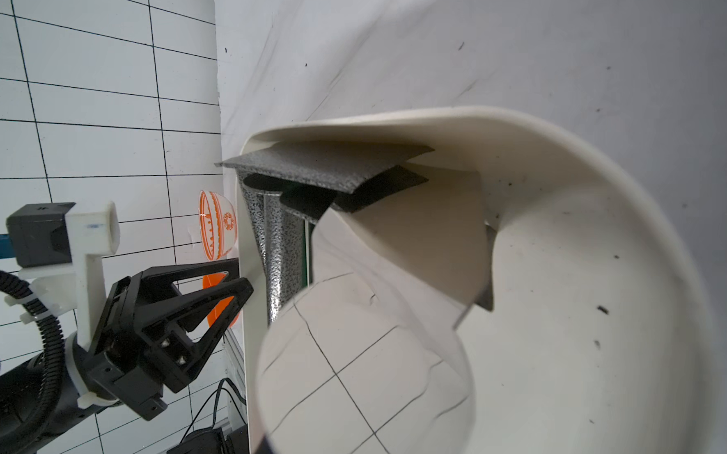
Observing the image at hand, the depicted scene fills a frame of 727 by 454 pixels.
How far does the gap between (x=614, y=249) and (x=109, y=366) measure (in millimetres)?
280

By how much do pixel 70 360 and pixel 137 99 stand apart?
1.501ft

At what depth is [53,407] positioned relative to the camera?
17.3 centimetres

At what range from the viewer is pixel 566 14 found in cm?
11.6

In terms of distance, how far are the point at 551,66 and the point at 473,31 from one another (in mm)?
45

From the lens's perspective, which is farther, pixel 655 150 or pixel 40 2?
pixel 40 2

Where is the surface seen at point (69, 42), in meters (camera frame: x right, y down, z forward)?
(-0.461, -0.271, 0.398)

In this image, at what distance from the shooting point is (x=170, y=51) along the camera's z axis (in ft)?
1.554

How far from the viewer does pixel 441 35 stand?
158 millimetres

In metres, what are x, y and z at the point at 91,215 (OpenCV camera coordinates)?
(-0.177, -0.007, 0.168)

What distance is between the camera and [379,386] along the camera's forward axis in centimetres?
8.1

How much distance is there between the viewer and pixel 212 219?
416 mm

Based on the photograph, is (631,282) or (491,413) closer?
(631,282)

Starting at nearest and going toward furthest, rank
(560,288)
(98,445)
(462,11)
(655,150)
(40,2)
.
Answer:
1. (655,150)
2. (560,288)
3. (462,11)
4. (40,2)
5. (98,445)

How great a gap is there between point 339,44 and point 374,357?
237mm

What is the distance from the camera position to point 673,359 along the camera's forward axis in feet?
0.344

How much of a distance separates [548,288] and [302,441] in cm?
11.9

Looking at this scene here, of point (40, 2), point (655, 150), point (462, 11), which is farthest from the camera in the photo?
point (40, 2)

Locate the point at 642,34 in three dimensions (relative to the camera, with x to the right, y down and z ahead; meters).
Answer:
(0.098, -0.063, 0.101)

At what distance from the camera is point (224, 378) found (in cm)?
69.2

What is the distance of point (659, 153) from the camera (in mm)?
102

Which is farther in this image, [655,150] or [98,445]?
[98,445]

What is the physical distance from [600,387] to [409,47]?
0.623ft
